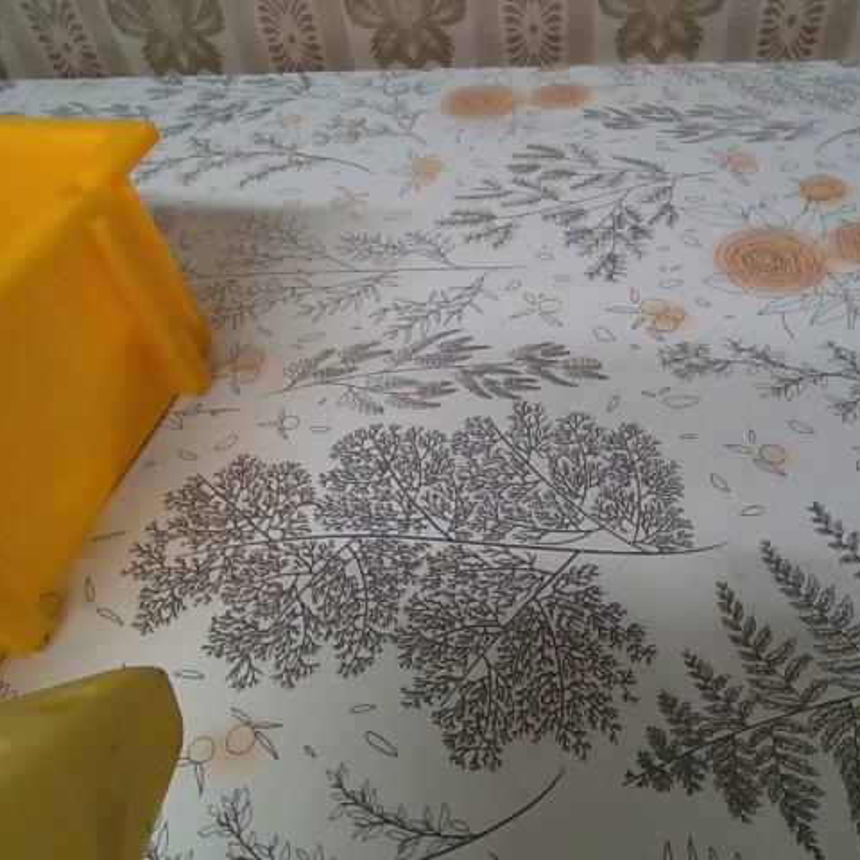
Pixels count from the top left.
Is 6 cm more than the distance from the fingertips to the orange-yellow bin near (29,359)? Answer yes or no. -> no
